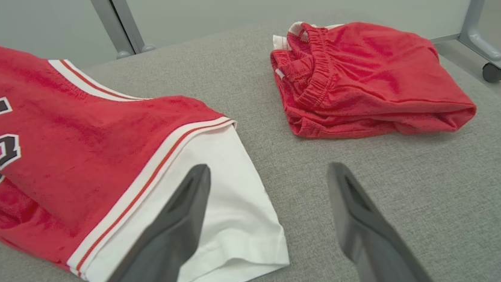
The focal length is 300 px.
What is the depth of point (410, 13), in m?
0.86
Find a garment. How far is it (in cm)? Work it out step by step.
Position in the image: (333, 62)
Endpoints: (275, 80), (453, 80)
Apparent size = 453 − 275 = 178 px
Physical size ≈ 16.2 cm
Distance from the camera = focal length × physical size ÷ apparent size = 300 × 16.2 ÷ 178 = 27.3 cm
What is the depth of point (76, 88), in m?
0.26
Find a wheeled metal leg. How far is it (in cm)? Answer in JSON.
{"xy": [500, 65], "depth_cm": 86.0}
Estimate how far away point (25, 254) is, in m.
0.22
